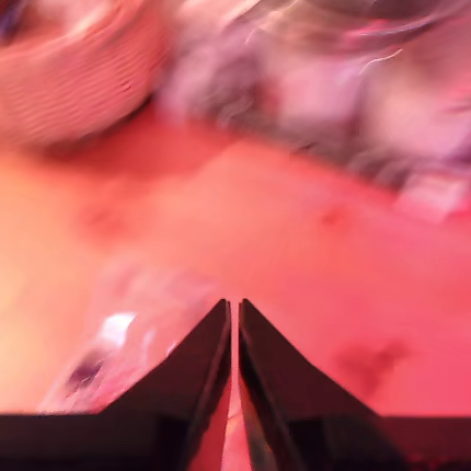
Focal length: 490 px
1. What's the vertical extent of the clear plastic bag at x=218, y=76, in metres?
0.116 m
